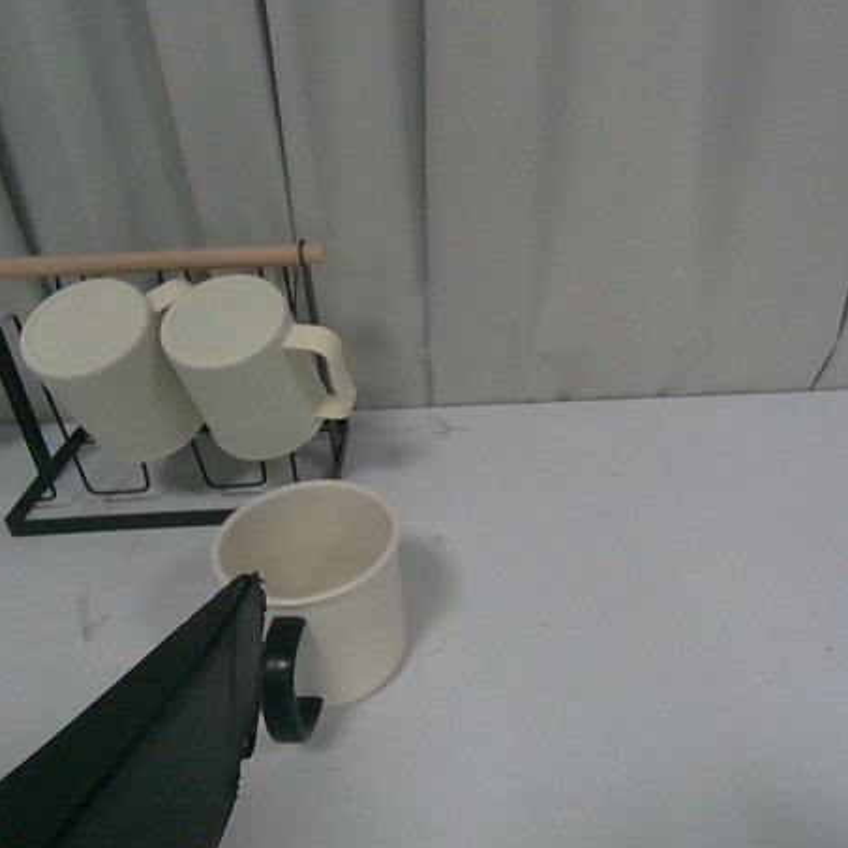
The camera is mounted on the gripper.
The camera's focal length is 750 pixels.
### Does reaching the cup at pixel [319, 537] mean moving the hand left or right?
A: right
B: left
B

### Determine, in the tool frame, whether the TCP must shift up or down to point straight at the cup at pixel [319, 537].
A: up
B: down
B

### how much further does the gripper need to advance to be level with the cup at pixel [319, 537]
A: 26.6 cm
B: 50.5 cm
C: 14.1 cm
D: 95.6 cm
A

